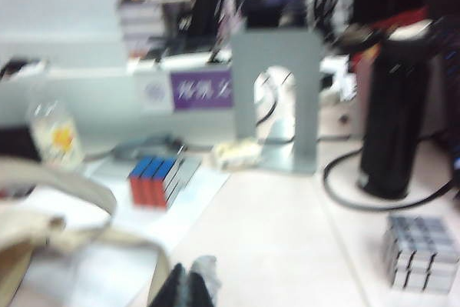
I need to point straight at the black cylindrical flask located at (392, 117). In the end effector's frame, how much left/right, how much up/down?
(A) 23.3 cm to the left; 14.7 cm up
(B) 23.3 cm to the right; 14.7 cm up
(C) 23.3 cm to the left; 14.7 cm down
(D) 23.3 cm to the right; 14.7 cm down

(D)

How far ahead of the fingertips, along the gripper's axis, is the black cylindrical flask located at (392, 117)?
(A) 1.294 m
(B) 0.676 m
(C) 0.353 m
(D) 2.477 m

(C)

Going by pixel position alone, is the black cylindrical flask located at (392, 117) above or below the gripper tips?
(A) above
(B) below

(A)

